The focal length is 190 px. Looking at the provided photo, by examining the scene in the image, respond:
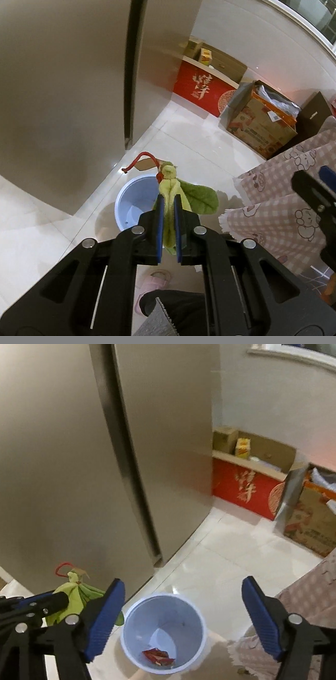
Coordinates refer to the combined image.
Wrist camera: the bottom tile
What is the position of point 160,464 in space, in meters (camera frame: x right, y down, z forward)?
(-0.026, -0.153, 0.596)

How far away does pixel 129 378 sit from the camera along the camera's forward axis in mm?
373

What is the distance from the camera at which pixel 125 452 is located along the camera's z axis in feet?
1.67

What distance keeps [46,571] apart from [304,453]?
1.22 m

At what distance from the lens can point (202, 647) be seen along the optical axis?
395 millimetres

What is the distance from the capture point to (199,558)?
892 millimetres

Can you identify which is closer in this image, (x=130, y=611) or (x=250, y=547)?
(x=130, y=611)

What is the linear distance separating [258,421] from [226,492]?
0.47m

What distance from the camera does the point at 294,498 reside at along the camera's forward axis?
0.99m

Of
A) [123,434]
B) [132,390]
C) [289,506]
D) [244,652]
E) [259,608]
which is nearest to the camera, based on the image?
[259,608]

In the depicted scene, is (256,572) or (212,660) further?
(256,572)

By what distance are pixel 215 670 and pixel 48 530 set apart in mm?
717

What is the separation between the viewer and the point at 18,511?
0.31 metres

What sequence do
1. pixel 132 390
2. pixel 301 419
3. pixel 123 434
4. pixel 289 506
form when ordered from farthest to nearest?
pixel 289 506 → pixel 301 419 → pixel 123 434 → pixel 132 390

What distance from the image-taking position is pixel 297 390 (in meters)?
0.63

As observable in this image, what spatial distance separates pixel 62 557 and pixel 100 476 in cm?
23.1

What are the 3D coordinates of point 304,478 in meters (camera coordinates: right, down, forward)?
(0.636, -0.173, 0.726)

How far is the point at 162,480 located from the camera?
63.5cm

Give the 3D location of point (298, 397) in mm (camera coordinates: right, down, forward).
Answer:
(622, -592, 651)

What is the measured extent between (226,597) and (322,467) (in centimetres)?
75.7

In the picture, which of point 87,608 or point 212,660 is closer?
point 87,608

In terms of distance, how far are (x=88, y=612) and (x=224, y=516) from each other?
3.444 ft

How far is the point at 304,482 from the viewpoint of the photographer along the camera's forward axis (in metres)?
0.70
